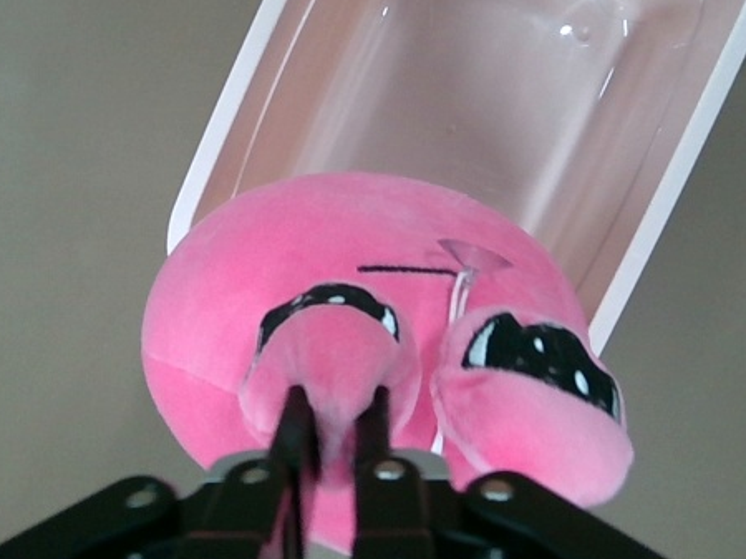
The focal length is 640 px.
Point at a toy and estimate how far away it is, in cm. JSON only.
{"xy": [345, 284], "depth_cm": 19.2}
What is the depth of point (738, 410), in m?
0.457
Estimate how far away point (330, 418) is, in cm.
14.9
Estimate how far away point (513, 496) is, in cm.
10.7
